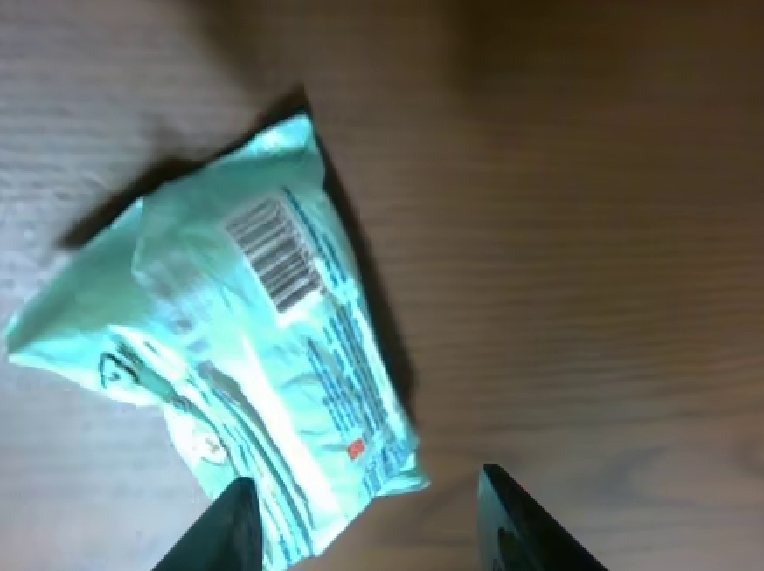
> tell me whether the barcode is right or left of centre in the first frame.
Left.
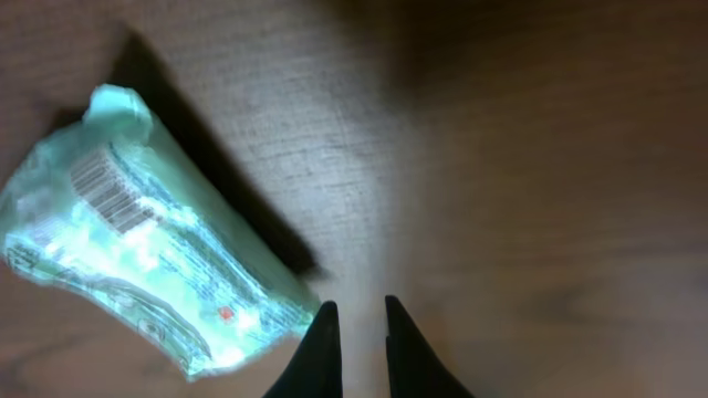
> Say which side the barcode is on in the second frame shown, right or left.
Left.
